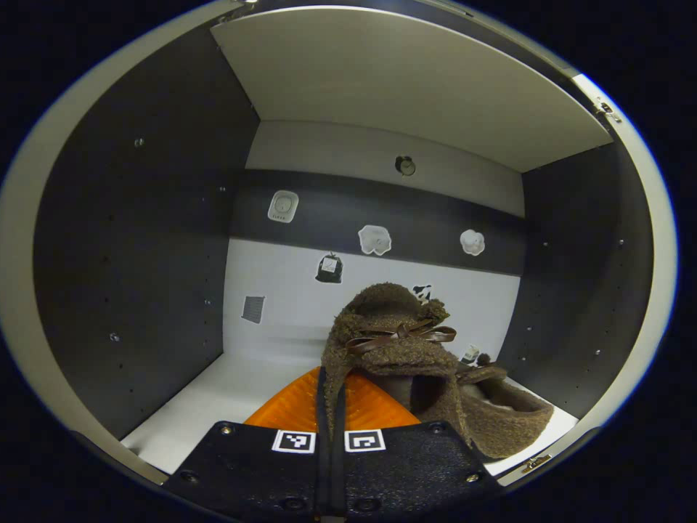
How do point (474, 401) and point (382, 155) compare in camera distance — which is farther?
point (382, 155)

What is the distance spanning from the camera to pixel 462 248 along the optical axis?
0.306 m

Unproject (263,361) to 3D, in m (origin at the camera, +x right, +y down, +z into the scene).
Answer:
(-0.127, 0.173, 0.305)

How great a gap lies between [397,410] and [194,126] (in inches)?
10.99

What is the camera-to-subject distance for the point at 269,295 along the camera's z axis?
0.981ft

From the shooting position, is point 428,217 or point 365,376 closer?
point 365,376

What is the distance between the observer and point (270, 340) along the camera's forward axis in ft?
1.000

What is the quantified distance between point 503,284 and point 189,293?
0.434m

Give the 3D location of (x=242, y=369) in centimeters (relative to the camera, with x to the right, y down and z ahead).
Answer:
(-14.6, 17.4, 26.9)

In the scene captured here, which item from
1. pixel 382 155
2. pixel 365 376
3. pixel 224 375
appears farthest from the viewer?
pixel 382 155

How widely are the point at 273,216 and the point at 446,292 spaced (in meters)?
0.268

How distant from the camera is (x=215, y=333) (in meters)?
0.273

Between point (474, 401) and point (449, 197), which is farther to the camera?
point (449, 197)

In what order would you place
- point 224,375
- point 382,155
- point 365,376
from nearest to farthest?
point 365,376 < point 224,375 < point 382,155

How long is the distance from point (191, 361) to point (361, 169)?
35.5 centimetres

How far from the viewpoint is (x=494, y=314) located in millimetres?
314

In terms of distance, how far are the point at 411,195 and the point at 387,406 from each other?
0.932ft

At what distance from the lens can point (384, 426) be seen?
0.072 m

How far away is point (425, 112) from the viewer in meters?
0.241

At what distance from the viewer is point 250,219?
11.31 inches

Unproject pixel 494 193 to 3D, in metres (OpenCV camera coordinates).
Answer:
(0.236, -0.123, 0.305)

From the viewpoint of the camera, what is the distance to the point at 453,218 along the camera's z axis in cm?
30.4

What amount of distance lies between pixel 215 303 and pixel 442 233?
13.01 inches
